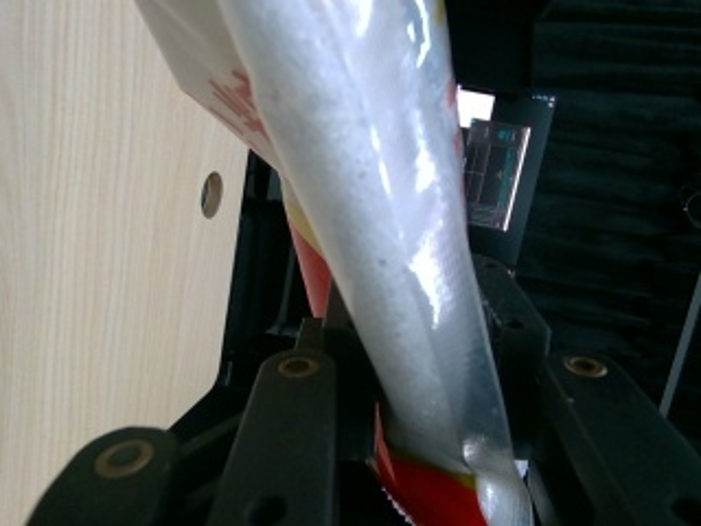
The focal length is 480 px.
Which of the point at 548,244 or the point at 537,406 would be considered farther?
the point at 548,244

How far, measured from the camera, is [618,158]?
5.937 feet

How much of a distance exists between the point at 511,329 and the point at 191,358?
20.12 inches

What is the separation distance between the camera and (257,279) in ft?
4.47

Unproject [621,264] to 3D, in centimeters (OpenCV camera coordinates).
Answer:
(110.0, 0.4, 187.6)

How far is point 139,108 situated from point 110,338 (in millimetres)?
177

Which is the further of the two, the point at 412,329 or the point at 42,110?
the point at 42,110

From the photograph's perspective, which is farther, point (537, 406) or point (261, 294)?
point (261, 294)

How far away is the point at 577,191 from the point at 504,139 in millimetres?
495

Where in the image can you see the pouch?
(393, 220)

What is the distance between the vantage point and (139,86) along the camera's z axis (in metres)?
0.35

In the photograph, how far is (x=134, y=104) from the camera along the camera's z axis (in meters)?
0.35

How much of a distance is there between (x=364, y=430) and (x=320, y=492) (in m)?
0.03

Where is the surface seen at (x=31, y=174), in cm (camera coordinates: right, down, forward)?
(-17.9, -5.0, 27.6)

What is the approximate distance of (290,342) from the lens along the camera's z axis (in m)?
1.77

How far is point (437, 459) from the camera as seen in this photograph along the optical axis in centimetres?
7.5

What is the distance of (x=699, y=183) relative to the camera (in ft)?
5.80

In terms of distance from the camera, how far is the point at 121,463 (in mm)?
58
